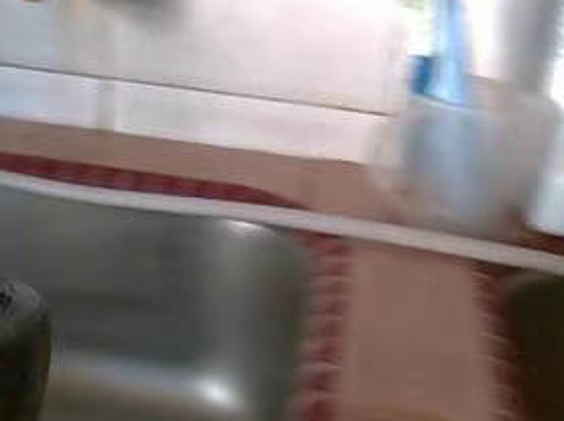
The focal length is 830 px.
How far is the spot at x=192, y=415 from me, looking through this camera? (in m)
0.501 m
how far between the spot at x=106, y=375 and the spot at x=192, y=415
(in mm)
64 mm
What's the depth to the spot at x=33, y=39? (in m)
0.541 m
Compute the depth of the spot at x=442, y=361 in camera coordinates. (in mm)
354 mm
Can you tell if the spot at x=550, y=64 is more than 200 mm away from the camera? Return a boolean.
True
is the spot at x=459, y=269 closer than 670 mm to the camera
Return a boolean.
True
